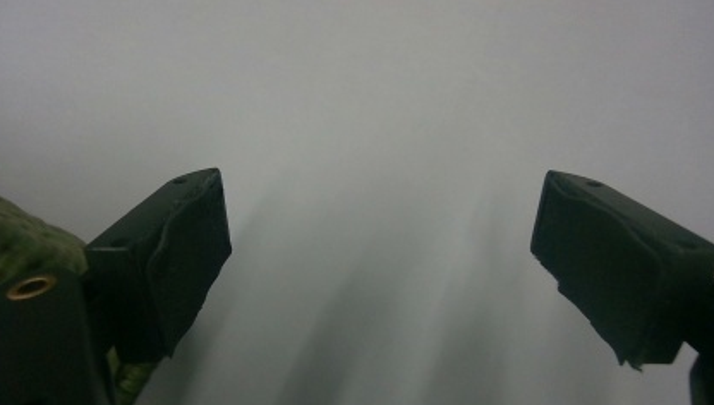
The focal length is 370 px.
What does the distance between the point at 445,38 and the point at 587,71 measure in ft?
0.230

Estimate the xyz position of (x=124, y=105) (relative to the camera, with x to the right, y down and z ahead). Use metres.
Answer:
(-0.125, -0.052, 0.198)

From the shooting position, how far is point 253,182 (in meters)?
0.163

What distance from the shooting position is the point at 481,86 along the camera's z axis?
0.176 m

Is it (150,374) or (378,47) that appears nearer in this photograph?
(150,374)

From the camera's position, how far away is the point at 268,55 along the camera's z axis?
204 mm

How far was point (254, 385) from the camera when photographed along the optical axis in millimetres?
124

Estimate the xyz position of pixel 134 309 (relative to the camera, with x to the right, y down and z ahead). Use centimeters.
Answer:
(-4.0, 1.9, 6.6)

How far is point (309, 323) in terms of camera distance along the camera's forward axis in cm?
13.1

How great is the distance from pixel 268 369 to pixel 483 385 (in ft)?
0.231

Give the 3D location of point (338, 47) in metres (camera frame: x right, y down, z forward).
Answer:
(-0.010, -0.084, 0.201)

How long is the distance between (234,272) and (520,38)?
7.01 inches

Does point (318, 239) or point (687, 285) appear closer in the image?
point (687, 285)

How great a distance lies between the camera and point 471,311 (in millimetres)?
128

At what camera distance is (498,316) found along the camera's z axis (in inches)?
4.96

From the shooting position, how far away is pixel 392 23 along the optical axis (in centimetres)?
20.6

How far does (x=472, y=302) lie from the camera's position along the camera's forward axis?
12.9 centimetres

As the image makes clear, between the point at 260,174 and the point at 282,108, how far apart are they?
3.9 cm

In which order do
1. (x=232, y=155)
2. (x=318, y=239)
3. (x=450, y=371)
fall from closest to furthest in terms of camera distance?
(x=450, y=371)
(x=318, y=239)
(x=232, y=155)

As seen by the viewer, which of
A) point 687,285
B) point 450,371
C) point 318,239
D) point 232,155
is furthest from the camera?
point 232,155

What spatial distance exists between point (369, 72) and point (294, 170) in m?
0.067

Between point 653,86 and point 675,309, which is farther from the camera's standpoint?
point 653,86

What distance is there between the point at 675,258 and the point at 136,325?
0.094 meters
